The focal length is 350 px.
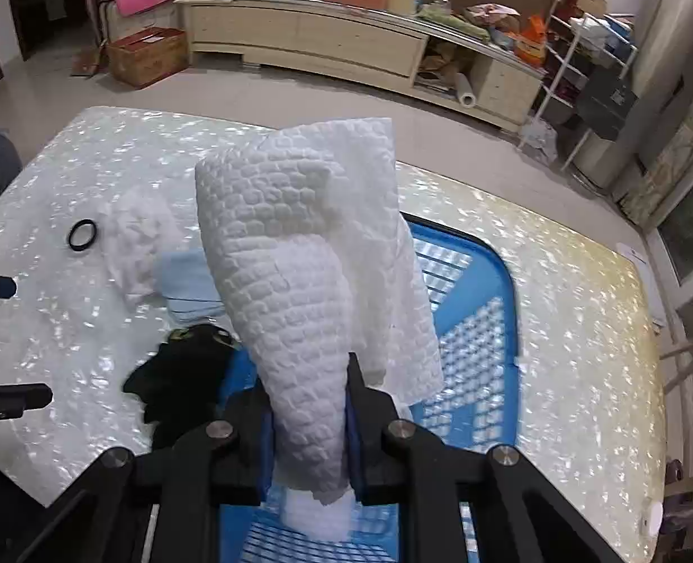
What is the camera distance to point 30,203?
0.330 m

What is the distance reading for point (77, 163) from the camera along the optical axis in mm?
382

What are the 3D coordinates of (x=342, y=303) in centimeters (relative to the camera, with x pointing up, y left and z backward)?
(-0.7, 0.1, -10.9)

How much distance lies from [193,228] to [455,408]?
32.5 centimetres

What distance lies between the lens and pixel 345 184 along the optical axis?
11.6cm

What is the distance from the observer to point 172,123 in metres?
0.459

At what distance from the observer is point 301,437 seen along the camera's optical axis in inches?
3.54

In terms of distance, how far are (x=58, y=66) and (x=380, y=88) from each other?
2.125m

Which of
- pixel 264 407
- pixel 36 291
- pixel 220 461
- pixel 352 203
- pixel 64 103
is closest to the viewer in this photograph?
pixel 220 461

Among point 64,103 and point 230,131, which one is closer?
point 230,131

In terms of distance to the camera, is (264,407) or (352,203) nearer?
(264,407)

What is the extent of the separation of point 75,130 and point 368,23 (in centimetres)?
126.8

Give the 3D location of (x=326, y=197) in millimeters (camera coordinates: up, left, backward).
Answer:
(28, 6, -111)

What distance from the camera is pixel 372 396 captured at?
0.094 m

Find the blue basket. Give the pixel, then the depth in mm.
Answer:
[503,286], 235 mm

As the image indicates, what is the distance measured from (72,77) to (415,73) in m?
1.918

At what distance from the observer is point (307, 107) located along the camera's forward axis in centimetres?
129.3

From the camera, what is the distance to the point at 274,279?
0.099m

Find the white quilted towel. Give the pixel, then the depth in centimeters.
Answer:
[301, 286], 10.1 centimeters
